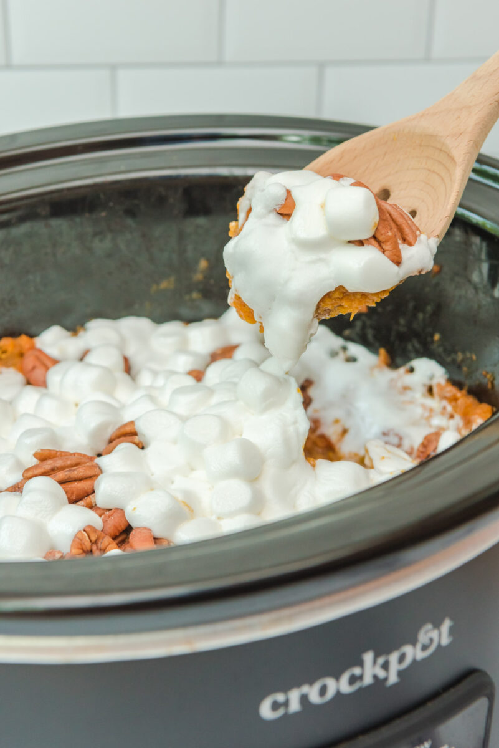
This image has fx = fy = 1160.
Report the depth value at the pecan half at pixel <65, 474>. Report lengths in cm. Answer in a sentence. From where the picture was taken, the pecan half at pixel <65, 474> is about 45.8 centimeters away.
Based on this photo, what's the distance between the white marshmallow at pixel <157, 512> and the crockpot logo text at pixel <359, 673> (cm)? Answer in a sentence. The 3D distance between the white marshmallow at pixel <157, 512> and the crockpot logo text at pixel <359, 673> comes to 11.1 centimeters.
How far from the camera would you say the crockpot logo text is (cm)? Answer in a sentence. The distance between the lens and the crockpot logo text is 34.7 centimeters.
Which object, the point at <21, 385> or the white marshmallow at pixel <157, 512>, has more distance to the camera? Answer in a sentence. Given the point at <21, 385> and the white marshmallow at pixel <157, 512>, the farther one from the lens is the point at <21, 385>.
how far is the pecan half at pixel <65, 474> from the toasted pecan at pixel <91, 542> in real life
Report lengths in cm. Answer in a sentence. The direct distance between the toasted pecan at pixel <91, 542> and the pecan half at pixel <65, 474> works out to 4.7 centimeters.
